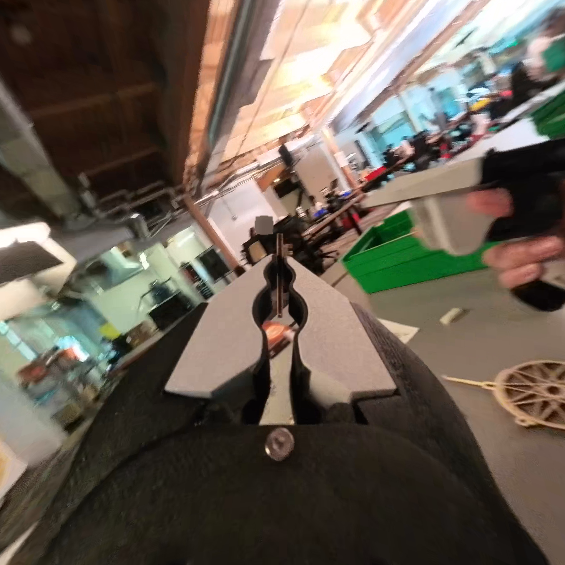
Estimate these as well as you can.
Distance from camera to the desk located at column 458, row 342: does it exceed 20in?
Nope.
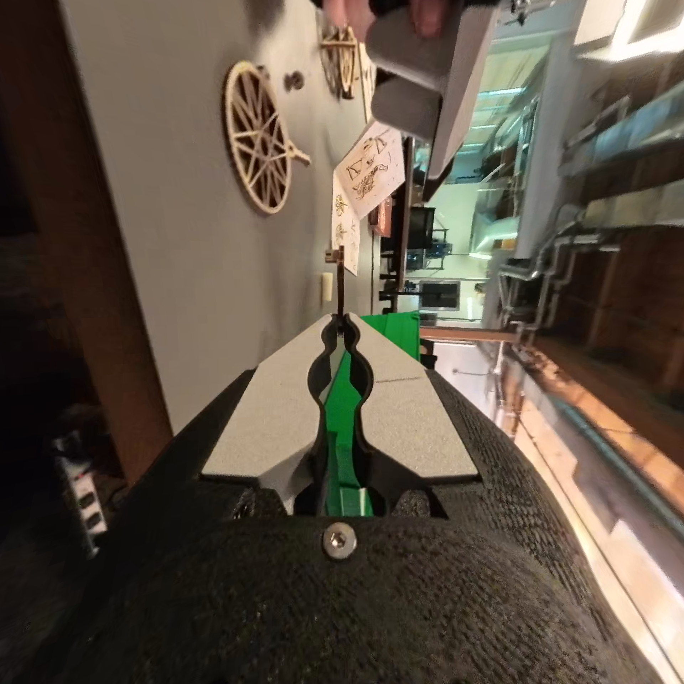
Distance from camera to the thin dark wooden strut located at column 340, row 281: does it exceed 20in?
Nope.
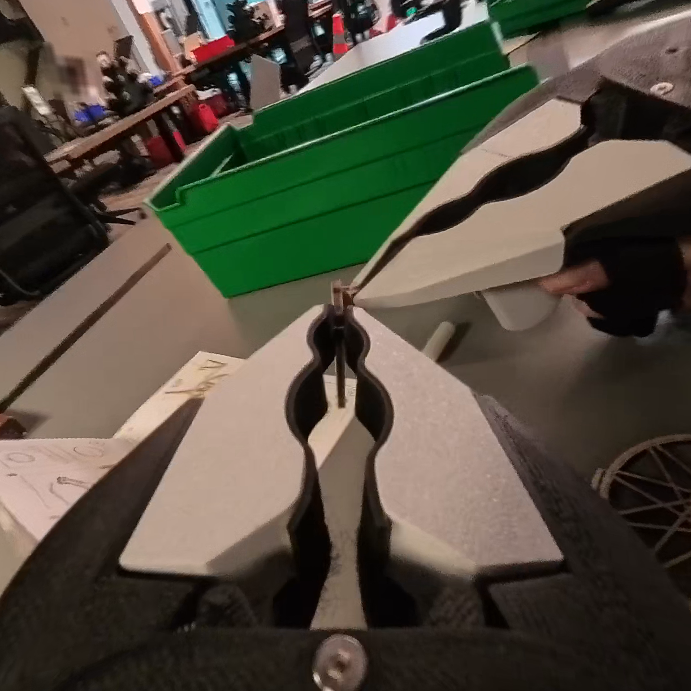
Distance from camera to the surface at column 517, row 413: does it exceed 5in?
Yep.
